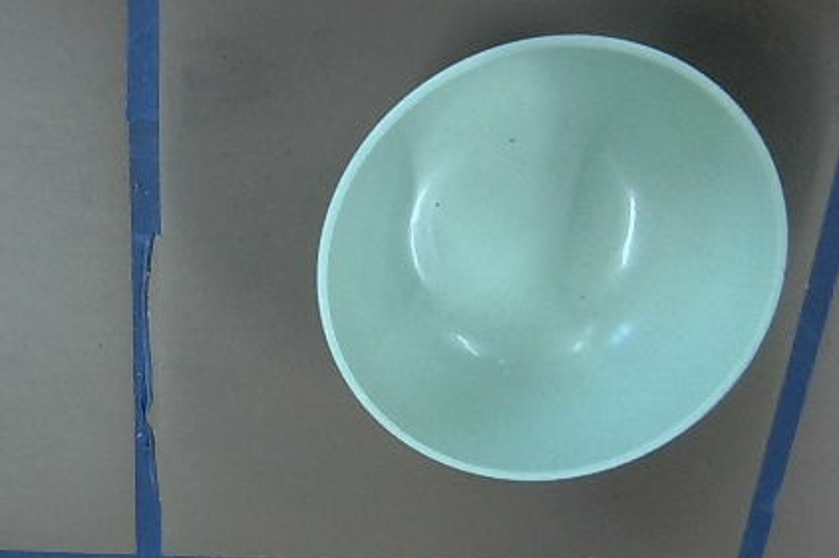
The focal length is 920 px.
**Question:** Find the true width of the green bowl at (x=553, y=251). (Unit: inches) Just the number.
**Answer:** 5.3

